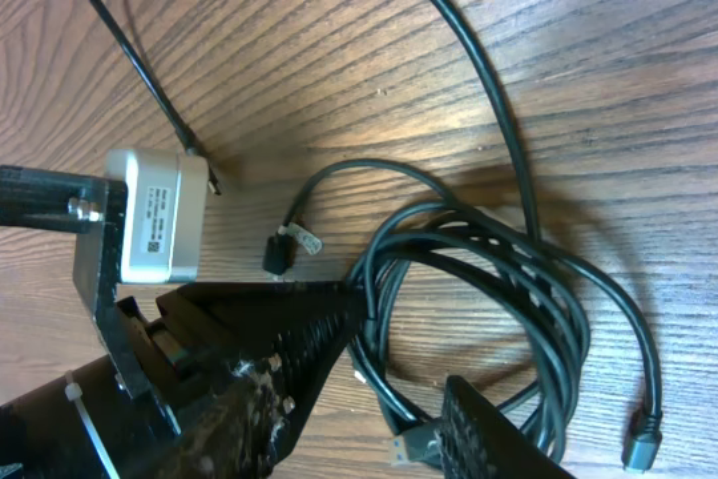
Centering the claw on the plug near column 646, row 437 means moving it 4 inches right and 3 inches down.
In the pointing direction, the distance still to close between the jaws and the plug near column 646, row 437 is 2 inches.
